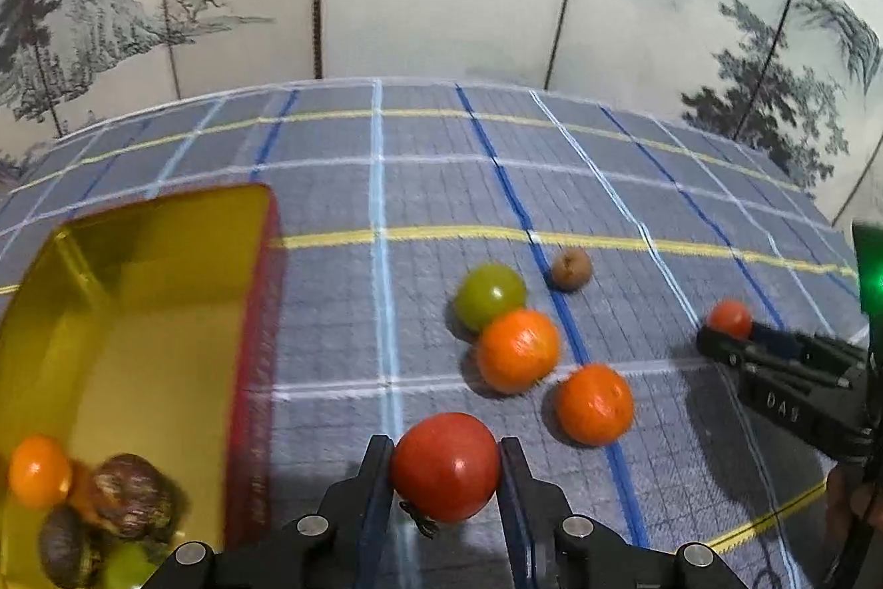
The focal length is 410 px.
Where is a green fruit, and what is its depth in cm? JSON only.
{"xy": [494, 288], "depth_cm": 19.4}
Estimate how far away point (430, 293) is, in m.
0.233
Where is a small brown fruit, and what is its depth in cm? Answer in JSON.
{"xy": [572, 270], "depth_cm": 23.0}
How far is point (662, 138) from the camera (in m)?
0.456
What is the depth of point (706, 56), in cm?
60.0
